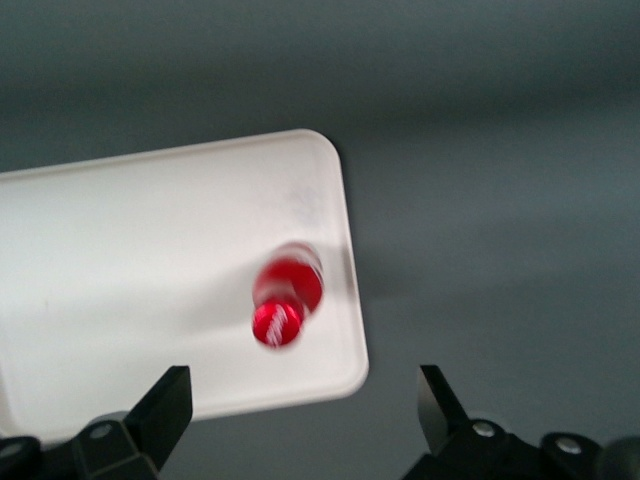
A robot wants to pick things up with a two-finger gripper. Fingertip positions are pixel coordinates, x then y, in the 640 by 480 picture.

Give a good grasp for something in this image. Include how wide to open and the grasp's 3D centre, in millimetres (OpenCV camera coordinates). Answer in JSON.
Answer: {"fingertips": [[239, 292], [322, 305]], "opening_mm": 51, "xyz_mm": [-27, 36, 238]}

